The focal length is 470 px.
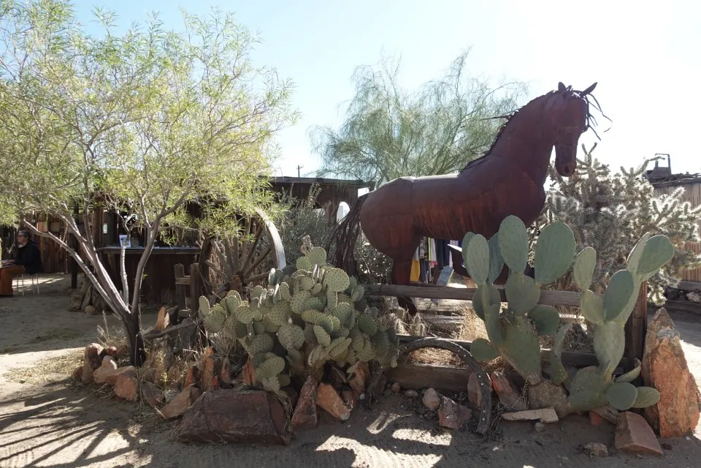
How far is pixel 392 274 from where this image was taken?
4.11m

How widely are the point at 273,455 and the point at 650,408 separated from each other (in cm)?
234

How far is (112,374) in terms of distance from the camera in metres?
4.02

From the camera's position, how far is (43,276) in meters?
12.6

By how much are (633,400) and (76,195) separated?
13.9 feet

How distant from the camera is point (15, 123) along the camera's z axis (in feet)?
11.0

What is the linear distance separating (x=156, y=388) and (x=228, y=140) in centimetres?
210

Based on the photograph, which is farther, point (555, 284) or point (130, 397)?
point (555, 284)

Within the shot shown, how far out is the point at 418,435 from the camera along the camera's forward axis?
9.88 feet

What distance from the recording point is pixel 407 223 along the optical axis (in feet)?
12.6

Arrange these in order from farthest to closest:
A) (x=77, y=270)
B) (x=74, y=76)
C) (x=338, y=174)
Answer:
(x=338, y=174)
(x=77, y=270)
(x=74, y=76)

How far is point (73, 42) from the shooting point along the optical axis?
3.36 m

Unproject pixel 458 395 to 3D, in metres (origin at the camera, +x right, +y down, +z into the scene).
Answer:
(0.77, 1.16, 3.38)

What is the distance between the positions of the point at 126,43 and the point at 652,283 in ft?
18.0

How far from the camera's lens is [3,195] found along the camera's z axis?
3.50 m

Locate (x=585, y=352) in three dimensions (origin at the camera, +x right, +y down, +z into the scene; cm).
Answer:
(175, 88, 351)

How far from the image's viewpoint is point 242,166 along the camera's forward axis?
423cm

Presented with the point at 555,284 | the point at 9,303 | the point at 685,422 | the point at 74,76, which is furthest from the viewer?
the point at 9,303

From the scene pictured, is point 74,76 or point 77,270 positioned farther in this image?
point 77,270

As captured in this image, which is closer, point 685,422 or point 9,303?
point 685,422

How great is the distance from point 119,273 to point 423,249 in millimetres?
5407

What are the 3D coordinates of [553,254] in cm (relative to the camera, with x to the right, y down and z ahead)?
(123, 13, 287)

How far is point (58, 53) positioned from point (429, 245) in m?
4.74
